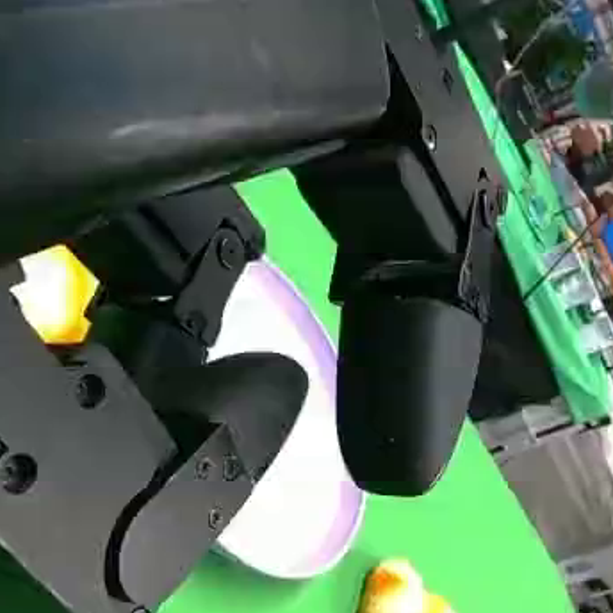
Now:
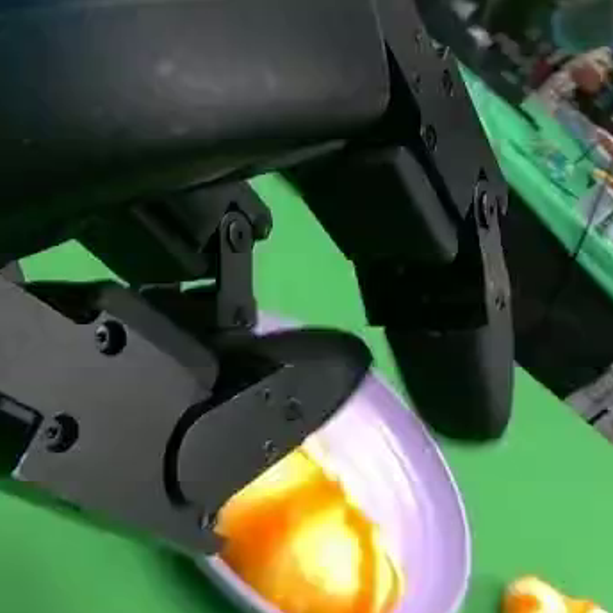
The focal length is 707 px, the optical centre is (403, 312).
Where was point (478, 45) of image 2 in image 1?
[504, 76]
